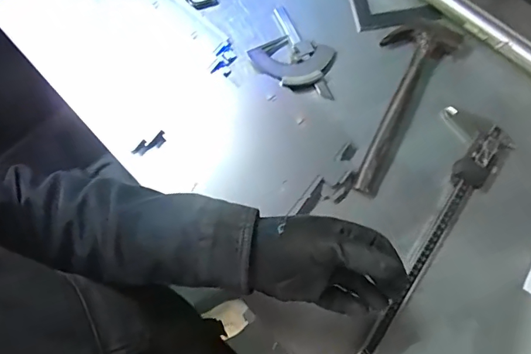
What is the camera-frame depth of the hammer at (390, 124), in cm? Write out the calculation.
Edges: (446, 26), (352, 189)
True span across the line of sight ≈ 25.2 cm
Span in pixels = √((446 − 352)² + (189 − 26)²) = 188 px
Focal length ≈ 450 px
Depth = focal length × true span / span in pixels = 450 × 25.2 / 188 = 60.3 cm
